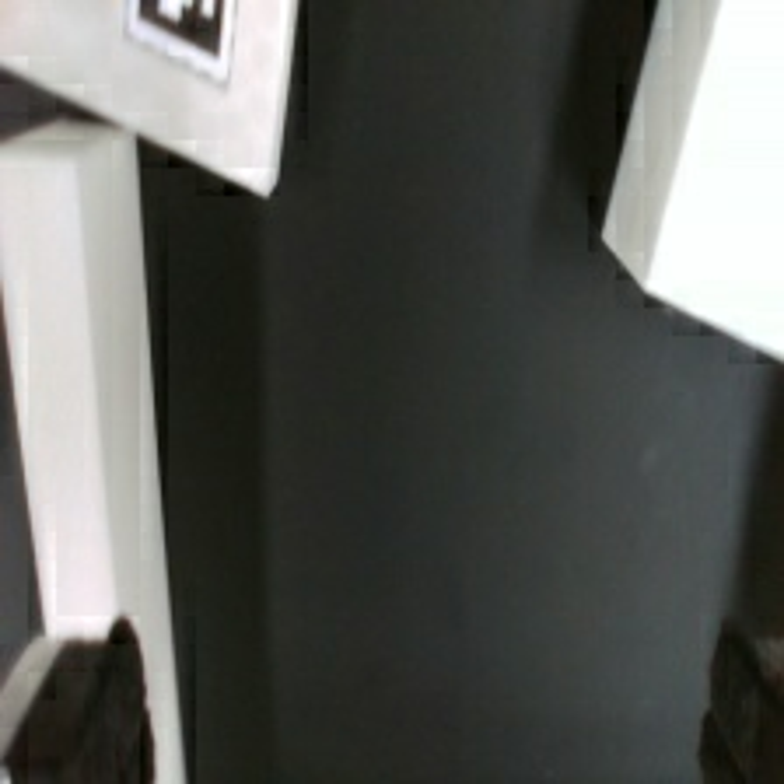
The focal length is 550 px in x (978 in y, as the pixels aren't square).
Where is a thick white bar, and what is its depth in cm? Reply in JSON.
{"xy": [71, 264], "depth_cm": 12.6}
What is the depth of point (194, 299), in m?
0.162
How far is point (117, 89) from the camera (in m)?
0.135
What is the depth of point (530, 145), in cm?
15.2
